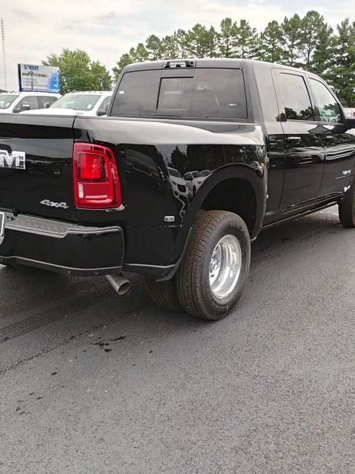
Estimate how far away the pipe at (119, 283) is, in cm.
327.2
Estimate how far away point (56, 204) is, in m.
2.989
